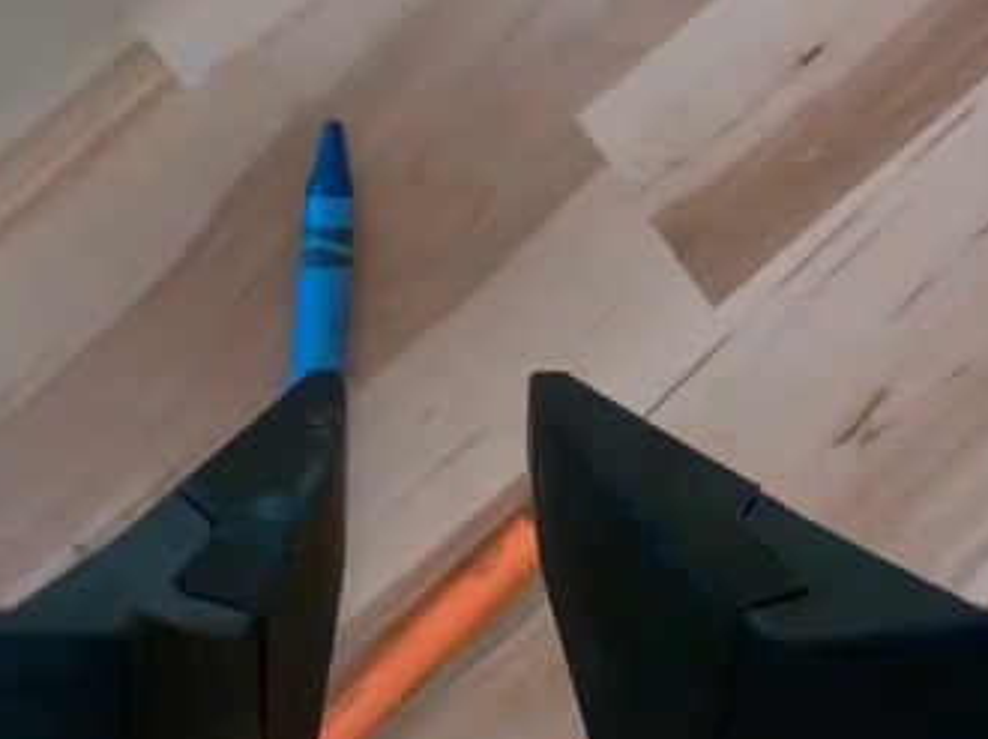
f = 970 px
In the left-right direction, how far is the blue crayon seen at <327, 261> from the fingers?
left: 16 mm
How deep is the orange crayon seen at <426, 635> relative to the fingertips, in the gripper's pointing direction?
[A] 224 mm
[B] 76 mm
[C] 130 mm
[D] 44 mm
[D] 44 mm
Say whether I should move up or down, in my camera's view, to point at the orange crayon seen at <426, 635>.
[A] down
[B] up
[A] down
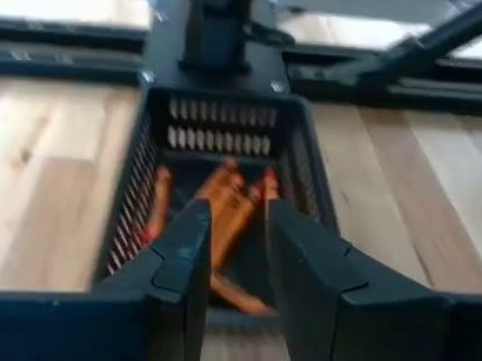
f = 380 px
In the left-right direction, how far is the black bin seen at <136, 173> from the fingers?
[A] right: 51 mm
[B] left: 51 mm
[B] left: 51 mm
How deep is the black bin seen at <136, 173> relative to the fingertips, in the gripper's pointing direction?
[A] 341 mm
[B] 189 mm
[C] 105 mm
[C] 105 mm
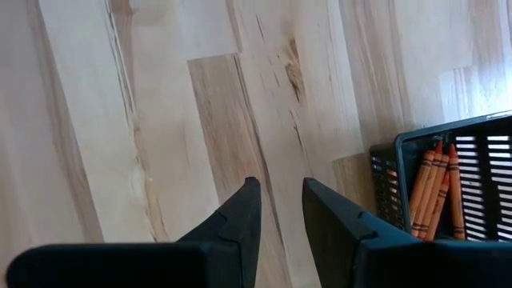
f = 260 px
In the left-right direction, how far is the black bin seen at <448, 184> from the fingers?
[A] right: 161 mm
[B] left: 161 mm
[A] right: 161 mm
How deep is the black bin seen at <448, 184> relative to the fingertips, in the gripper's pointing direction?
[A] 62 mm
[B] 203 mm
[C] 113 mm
[C] 113 mm
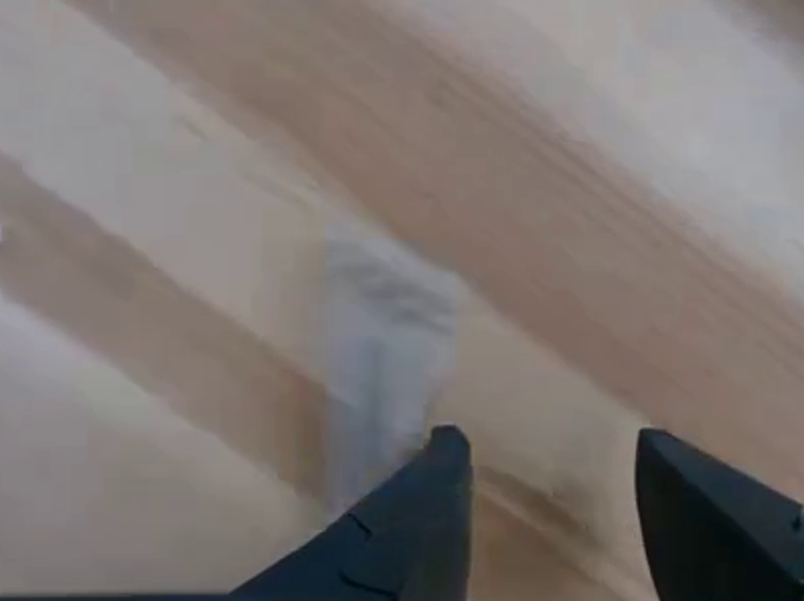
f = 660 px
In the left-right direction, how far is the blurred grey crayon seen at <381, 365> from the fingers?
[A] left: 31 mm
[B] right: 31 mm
[A] left: 31 mm
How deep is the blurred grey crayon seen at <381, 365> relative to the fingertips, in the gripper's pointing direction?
8 mm
